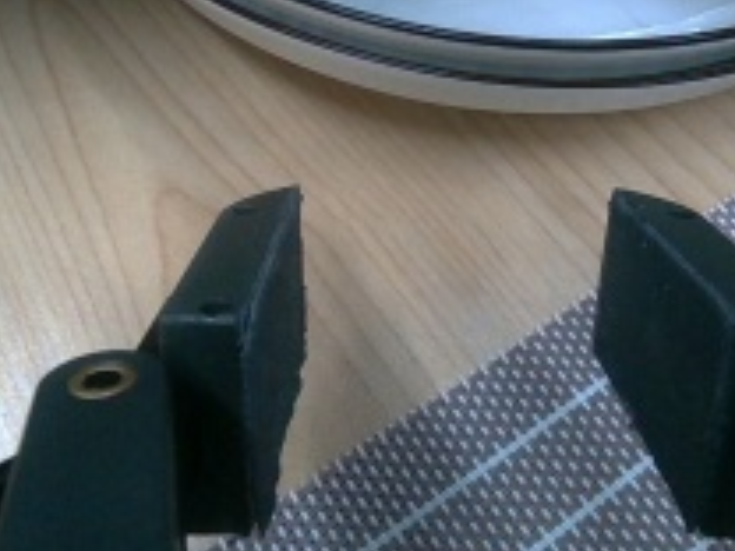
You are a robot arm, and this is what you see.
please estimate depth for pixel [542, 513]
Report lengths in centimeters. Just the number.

11.1

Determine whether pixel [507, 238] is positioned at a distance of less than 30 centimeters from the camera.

Yes

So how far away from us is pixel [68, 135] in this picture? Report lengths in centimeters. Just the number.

14.0

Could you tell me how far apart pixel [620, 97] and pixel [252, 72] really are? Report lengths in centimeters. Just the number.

7.0

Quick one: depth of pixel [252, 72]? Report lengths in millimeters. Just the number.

147

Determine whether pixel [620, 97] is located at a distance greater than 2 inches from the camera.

Yes

